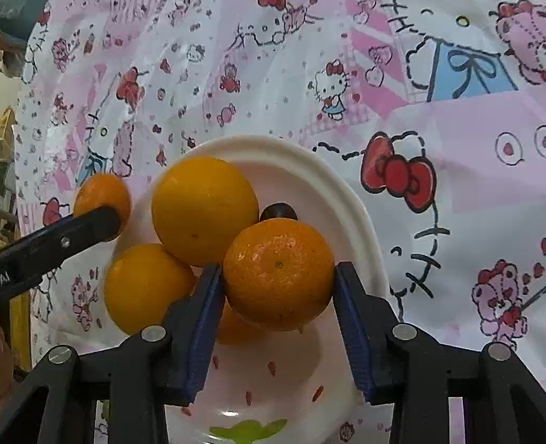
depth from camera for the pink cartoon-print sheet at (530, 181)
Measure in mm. 114 mm
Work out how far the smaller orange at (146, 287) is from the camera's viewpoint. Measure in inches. 6.6 in
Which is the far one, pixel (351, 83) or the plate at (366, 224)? pixel (351, 83)
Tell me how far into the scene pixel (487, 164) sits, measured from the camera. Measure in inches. 5.0 in
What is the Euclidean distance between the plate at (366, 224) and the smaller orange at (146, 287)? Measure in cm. 12.0 cm
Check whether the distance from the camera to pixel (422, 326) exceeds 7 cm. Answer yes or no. yes
